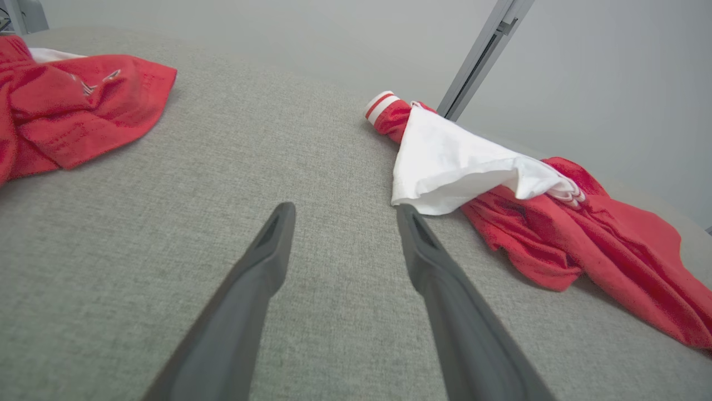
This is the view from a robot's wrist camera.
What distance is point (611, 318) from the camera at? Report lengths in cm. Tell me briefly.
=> The z-distance from the camera to point (611, 318) is 18.6 cm.
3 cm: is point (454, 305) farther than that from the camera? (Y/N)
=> Y
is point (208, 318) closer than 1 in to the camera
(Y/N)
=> N
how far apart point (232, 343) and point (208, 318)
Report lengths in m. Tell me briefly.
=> The straight-line distance between point (232, 343) and point (208, 318) is 0.008 m.
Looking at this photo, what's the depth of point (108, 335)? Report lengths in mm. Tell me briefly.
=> From the viewpoint of this photo, point (108, 335) is 101 mm away.
